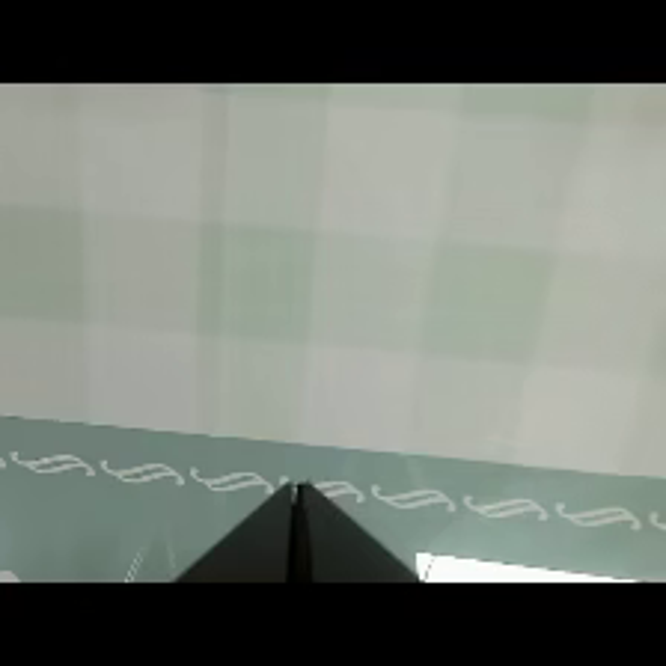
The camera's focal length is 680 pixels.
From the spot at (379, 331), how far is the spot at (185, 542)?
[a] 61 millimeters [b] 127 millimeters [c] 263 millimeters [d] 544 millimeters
[b]
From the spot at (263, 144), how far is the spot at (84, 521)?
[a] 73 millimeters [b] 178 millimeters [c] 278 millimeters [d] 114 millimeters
[b]
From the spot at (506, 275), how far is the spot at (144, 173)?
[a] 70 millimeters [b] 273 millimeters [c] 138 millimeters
[c]
